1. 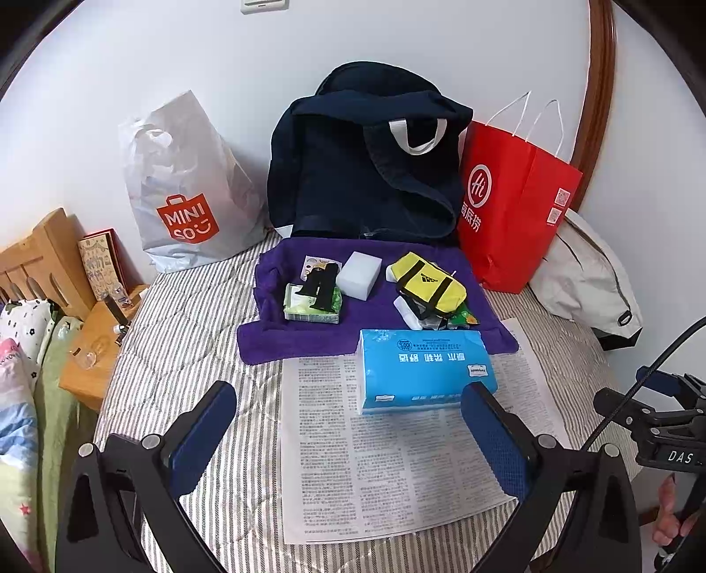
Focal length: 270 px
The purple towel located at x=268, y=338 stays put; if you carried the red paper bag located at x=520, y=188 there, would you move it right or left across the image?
left
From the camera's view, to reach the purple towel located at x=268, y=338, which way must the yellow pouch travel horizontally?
left
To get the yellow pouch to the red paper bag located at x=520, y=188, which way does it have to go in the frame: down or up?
up
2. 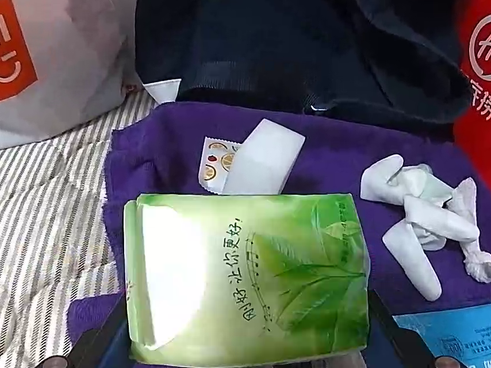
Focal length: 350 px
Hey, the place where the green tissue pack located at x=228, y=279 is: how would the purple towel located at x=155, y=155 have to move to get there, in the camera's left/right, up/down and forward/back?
64 mm right, 57 mm down, 154 mm back
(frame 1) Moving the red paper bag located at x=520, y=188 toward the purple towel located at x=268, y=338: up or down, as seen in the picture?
down
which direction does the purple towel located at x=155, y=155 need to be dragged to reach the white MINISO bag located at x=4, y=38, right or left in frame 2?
left
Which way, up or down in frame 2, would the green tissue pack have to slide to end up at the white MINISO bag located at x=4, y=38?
up
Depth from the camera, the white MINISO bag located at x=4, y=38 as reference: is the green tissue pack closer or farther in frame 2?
closer
